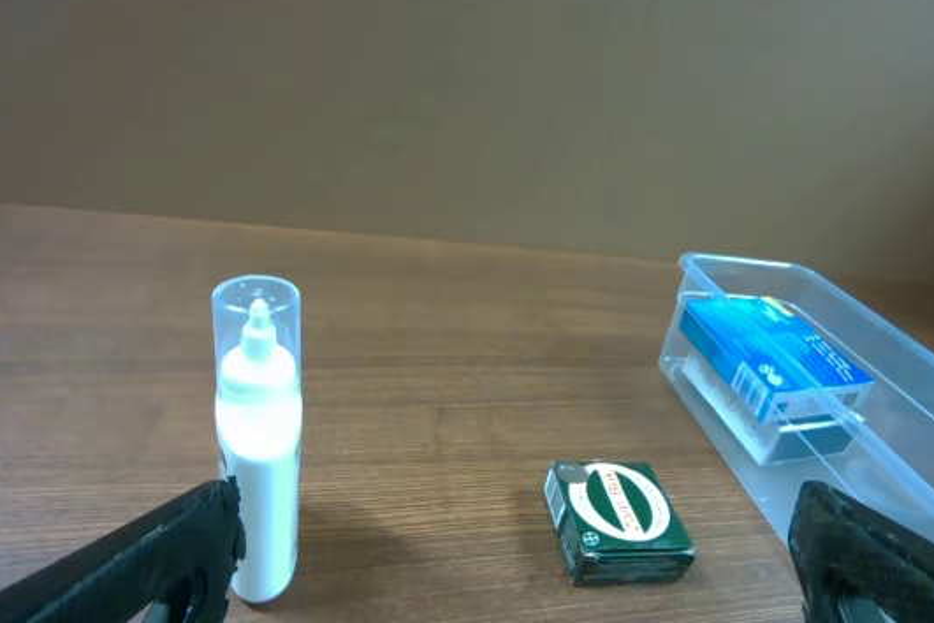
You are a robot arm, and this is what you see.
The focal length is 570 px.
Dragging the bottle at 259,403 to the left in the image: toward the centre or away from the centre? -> away from the centre
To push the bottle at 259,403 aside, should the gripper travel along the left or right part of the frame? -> left
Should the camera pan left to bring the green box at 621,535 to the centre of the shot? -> no
